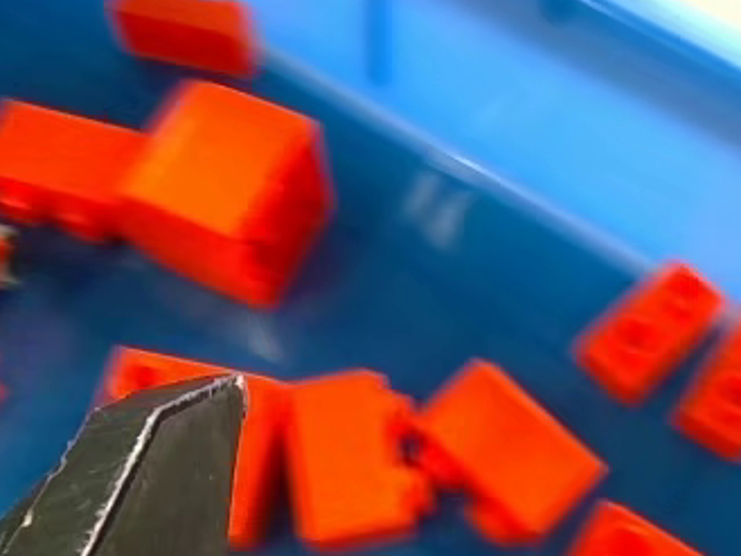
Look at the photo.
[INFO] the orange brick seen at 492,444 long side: 1.3 in
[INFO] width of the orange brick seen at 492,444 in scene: 0.8 in
